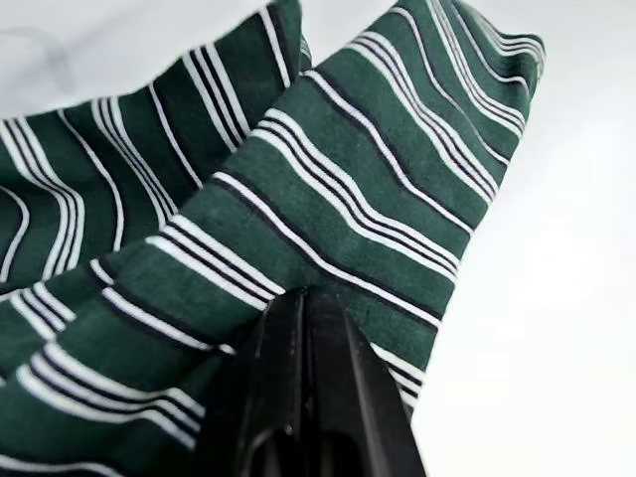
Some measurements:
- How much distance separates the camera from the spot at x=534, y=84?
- Roughly 14.9 centimetres.
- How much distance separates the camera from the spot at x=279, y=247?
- Roughly 9.3 centimetres.
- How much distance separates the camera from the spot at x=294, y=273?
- Roughly 9.5 centimetres.
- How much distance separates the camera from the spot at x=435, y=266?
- Roughly 11.1 centimetres.
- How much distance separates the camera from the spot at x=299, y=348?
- Roughly 6.7 centimetres.
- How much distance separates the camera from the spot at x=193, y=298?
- Roughly 8.3 centimetres.
